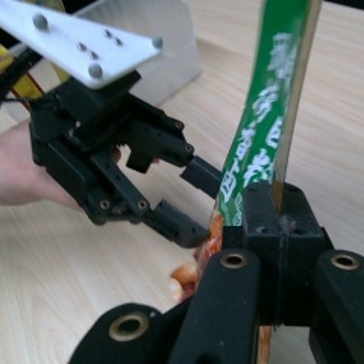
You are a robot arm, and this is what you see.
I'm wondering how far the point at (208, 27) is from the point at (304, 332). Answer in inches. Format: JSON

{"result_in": 18.7}

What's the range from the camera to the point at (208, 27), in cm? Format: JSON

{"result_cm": 53.1}

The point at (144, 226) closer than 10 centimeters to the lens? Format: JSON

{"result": false}

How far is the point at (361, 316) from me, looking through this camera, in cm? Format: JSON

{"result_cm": 5.0}

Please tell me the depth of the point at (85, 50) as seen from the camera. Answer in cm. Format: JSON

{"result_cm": 18.5}

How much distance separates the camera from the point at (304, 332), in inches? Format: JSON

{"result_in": 8.4}

